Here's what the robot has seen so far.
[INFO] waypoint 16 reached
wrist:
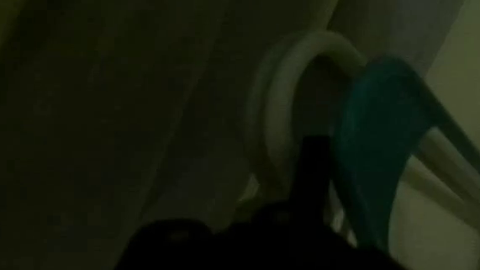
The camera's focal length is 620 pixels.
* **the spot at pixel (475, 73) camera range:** 52.5 cm
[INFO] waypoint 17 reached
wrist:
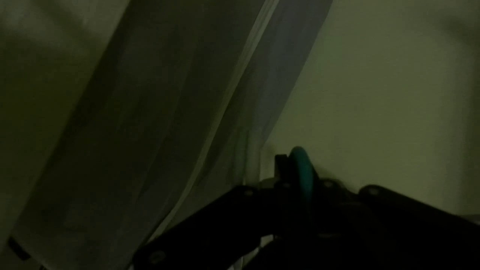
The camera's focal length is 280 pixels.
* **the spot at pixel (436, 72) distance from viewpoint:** 58.3 cm
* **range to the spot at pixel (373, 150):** 53.9 cm
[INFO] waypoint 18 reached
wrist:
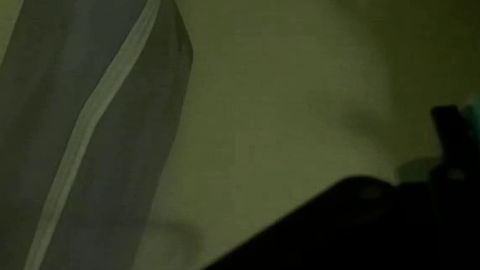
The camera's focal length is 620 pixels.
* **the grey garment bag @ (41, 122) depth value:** 56.8 cm
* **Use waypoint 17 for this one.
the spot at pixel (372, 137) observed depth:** 54.8 cm
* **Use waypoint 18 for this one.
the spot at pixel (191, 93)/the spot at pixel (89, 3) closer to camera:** the spot at pixel (89, 3)
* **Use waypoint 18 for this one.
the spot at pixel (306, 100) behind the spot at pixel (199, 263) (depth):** 13.5 cm
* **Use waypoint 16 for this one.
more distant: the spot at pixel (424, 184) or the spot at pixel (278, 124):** the spot at pixel (424, 184)
